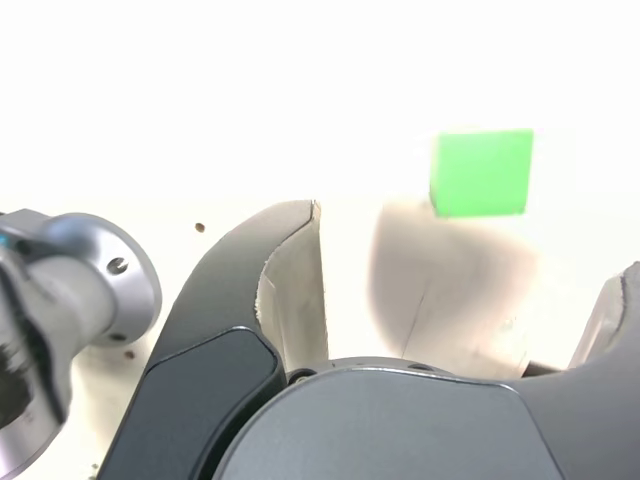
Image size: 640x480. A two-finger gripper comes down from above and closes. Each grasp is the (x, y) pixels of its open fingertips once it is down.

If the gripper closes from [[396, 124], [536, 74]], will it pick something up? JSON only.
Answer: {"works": false, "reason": "slips"}

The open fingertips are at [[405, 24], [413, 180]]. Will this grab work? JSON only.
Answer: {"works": false, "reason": "finger_hits_object"}

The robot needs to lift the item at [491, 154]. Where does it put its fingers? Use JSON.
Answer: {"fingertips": [[408, 167], [535, 159]]}

